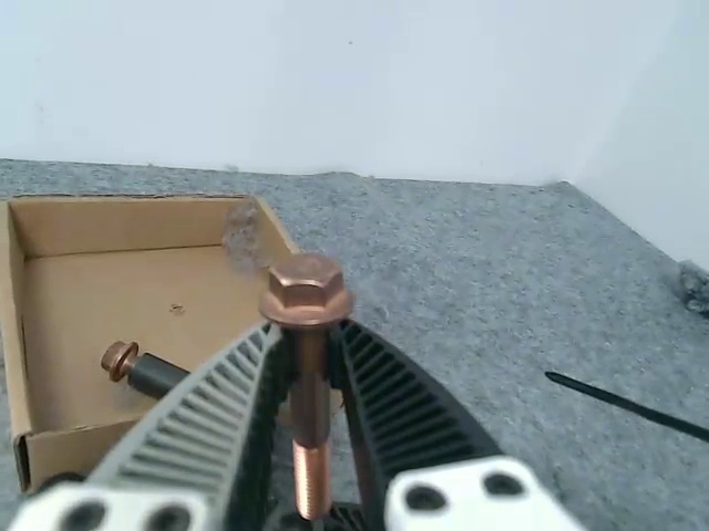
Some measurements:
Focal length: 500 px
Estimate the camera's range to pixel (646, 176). 63.7 cm
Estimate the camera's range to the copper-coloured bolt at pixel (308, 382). 12.2 cm
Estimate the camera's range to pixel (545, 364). 37.4 cm
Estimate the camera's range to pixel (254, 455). 8.7 cm
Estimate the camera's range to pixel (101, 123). 38.3 cm
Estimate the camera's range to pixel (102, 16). 33.8 cm
